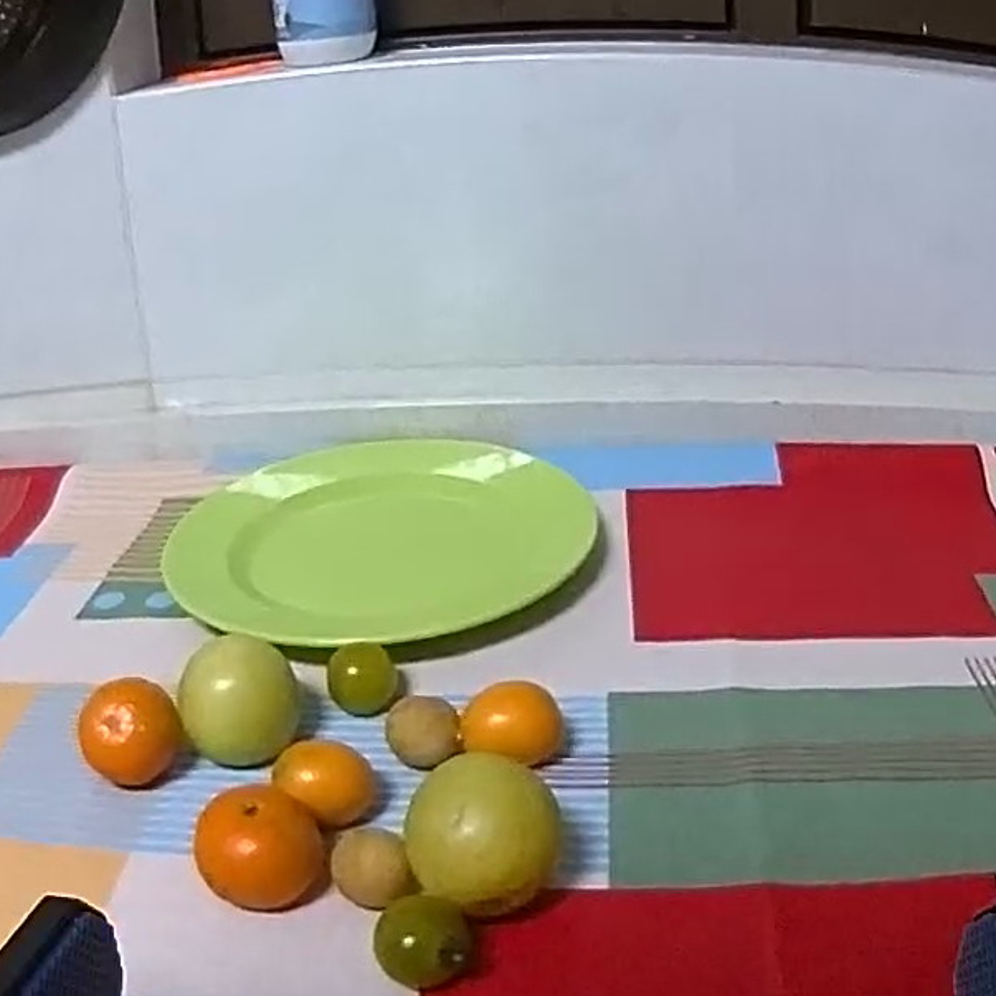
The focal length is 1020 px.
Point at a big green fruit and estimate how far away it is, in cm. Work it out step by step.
Position in the image: (483, 833)
Edge pixels: (408, 808), (558, 859)
Size in pixels = sqrt((558 - 408)^2 + (859 - 808)^2) = 158 px
True size: about 4.8 cm
Depth = focal length * true size / size in pixels = 1020 * 4.8 / 158 = 31.0 cm
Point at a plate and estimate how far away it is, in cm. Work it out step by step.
Position in the image: (379, 540)
Edge pixels: (162, 552), (599, 536)
Size in pixels = sqrt((599 - 162)^2 + (552 - 536)^2) = 437 px
True size: about 22.1 cm
Depth = focal length * true size / size in pixels = 1020 * 22.1 / 437 = 51.6 cm
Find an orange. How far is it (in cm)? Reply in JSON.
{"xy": [260, 849], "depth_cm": 30.2}
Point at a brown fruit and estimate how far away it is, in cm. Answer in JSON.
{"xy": [374, 866], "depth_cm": 30.6}
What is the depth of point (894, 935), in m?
0.293
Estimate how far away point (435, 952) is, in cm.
27.4
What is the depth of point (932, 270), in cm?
55.3
